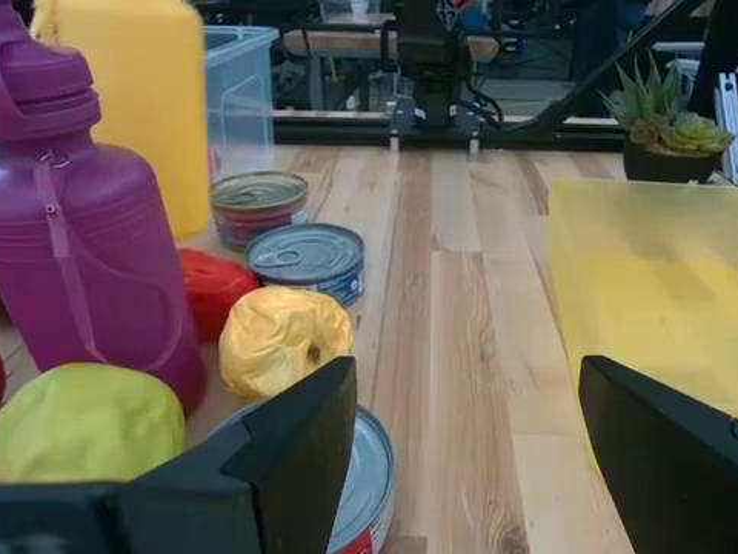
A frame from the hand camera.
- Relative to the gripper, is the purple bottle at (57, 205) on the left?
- Yes.
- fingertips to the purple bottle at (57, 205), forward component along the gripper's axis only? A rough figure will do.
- 0.09 metres.
